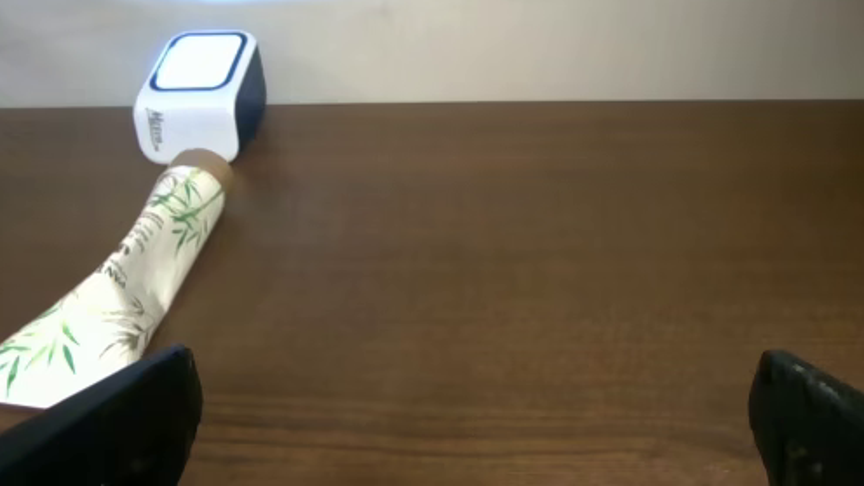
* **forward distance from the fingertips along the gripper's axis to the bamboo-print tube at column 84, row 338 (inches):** 6
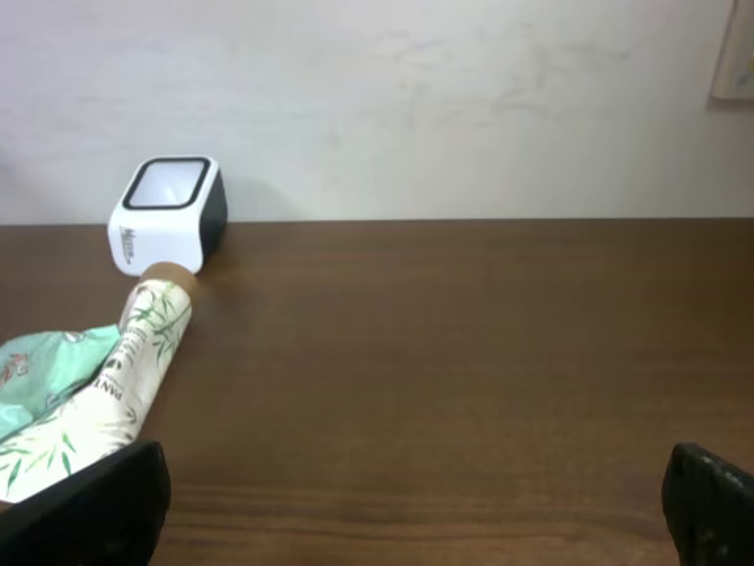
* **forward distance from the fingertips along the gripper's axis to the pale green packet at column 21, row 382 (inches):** 7
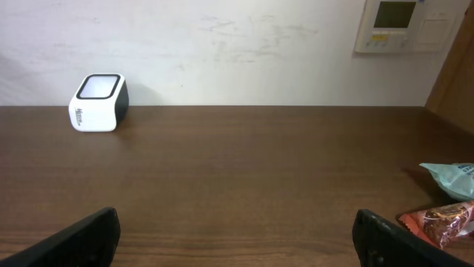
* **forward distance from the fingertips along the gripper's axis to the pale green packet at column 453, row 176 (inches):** 8
